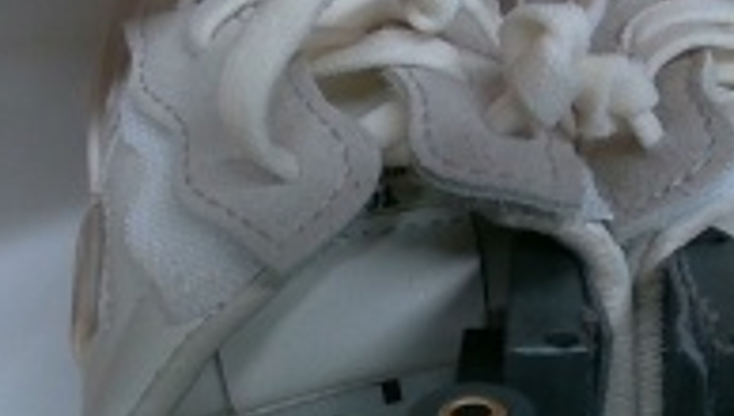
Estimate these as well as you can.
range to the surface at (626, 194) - 4in
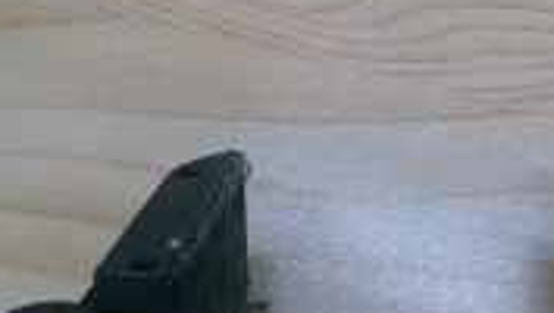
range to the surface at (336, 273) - 4in
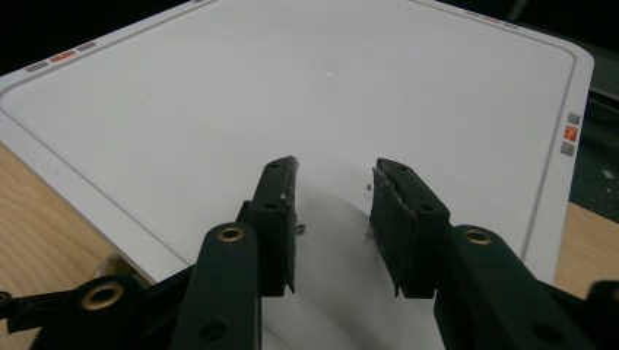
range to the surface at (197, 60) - 7in
